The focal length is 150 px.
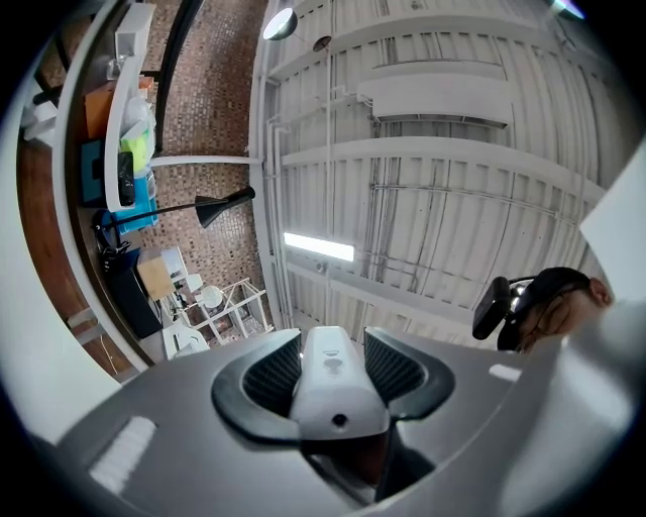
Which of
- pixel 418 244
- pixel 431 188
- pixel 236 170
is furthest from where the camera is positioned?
pixel 236 170

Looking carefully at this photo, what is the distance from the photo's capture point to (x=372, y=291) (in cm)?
209.0

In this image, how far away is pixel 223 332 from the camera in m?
2.40

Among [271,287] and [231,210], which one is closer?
[231,210]

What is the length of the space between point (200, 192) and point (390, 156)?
2638 mm

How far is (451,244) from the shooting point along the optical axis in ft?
5.04

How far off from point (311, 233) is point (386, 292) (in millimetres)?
1590

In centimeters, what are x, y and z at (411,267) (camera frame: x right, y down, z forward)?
(114.5, 17.0, 191.4)

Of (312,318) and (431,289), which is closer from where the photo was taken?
(431,289)

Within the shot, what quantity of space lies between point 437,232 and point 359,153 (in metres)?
1.34

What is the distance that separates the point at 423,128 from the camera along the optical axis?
128.8 centimetres

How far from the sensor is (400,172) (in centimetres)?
163.8

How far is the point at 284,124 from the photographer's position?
2.06 m

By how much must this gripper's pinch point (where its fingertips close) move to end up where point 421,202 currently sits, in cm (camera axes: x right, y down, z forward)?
(112.2, -67.8, 149.8)

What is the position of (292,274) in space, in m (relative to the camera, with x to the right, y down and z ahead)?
(-0.787, 0.445, 3.408)

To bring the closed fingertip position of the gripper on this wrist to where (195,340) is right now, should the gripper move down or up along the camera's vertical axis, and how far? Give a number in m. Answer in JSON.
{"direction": "down", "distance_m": 0.479}

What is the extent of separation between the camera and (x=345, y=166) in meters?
2.01

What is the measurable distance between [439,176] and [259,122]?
9.472ft

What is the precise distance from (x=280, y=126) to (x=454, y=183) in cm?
270.3

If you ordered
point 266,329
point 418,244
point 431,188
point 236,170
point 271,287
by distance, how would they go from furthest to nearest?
point 271,287
point 266,329
point 236,170
point 418,244
point 431,188

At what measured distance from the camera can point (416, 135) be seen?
1374mm

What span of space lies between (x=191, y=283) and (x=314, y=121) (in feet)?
9.33

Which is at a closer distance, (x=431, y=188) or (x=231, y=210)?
(x=431, y=188)

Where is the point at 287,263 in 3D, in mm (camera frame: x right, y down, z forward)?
(-749, 159, 2828)

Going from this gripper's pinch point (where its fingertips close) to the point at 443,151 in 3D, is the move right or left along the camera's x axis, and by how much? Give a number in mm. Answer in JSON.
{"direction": "right", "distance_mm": 1128}

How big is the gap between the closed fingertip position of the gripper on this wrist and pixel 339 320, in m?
3.25

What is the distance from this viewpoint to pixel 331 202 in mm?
2291
